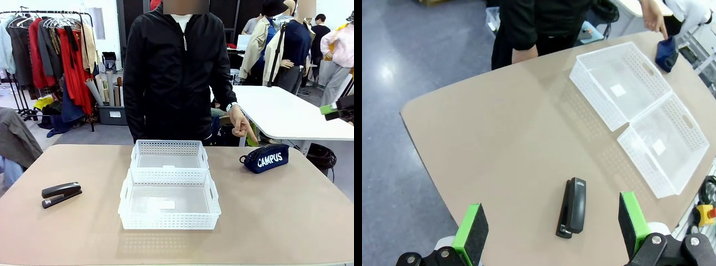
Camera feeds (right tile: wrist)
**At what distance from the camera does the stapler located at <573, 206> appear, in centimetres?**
I'd estimate 43.7 cm.

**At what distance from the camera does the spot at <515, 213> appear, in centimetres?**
I'd estimate 44.3 cm.

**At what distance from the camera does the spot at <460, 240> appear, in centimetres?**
I'd estimate 10.0 cm.

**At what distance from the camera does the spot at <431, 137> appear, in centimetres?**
I'd estimate 45.2 cm.

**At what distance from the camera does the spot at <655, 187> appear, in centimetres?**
I'd estimate 56.3 cm.

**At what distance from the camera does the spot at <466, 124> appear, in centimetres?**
I'd estimate 49.2 cm.

